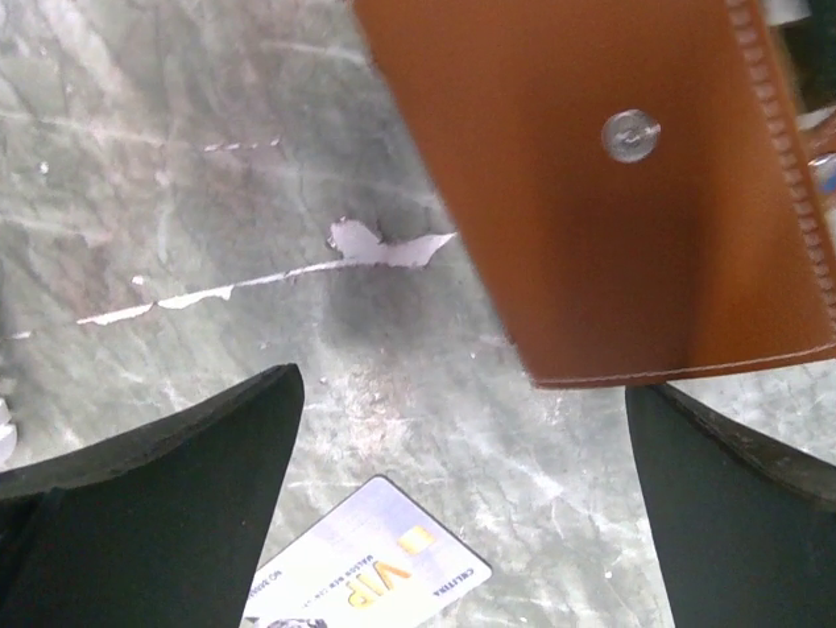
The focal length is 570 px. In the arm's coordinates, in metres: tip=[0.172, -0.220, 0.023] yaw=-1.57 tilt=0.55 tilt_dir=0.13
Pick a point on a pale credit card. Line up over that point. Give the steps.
Pale credit card: at (371, 567)
Spot straight below the gripper: (468, 357)
Offset right in the picture ≈ -0.034 m
Offset up in the picture ≈ -0.081 m
Picture right, in the arm's axes = (cos(yaw), sin(yaw)) = (cos(-1.57), sin(-1.57)) = (0.001, -1.000)
Picture up, in the arm's axes = (-sin(yaw), cos(yaw)) = (1.000, 0.001)
Move = offset right × picture right + offset up × picture up = -0.034 × (0.001, -1.000) + (-0.081) × (1.000, 0.001) = (-0.081, 0.034) m
Goal = tip + move = (0.172, -0.220) + (-0.081, 0.034) = (0.091, -0.186) m
Distance to move = √((-0.081)² + 0.034²) = 0.088 m
Already lined up (within 0.02 m)? 0.088 ≥ 0.02, so no
